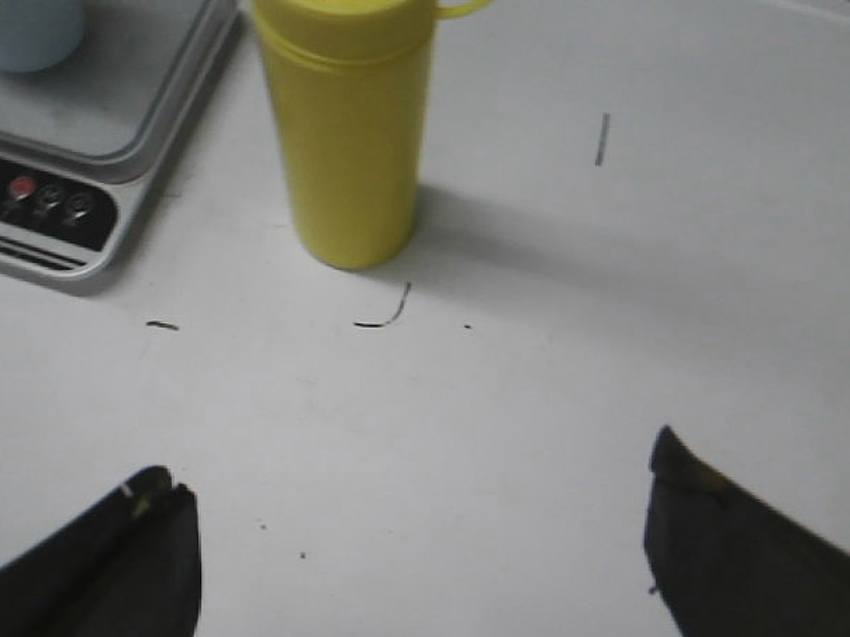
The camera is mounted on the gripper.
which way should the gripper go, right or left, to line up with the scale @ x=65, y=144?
Left.
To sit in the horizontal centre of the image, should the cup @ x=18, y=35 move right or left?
Right.
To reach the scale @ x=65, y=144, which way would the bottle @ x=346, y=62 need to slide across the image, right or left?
Left.
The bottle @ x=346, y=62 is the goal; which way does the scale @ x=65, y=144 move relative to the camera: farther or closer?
Closer.
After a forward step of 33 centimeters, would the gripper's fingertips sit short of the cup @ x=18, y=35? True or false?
False.
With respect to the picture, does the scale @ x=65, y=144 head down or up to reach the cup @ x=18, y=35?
Up.
